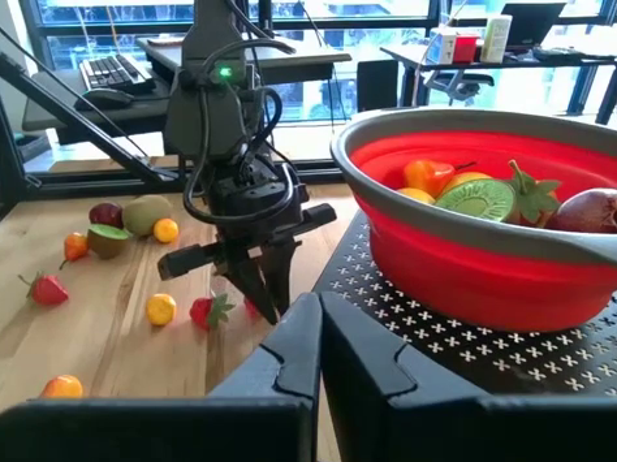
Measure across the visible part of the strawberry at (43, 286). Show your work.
Real size ≈ 3.8 cm
Opposite edges: (37, 272), (51, 304)
Size in the image = √((51 − 37)² + (304 − 272)²) = 35 px
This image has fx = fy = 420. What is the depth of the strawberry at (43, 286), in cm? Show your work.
Depth = focal length × real size / size in the image = 420 × 3.8 / 35 = 45.6 cm
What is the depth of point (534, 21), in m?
2.336
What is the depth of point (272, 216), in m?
0.371
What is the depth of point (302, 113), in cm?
369.8
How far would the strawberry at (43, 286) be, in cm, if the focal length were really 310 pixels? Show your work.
Depth = focal length × real size / size in the image = 310 × 3.8 / 35 = 33.7 cm
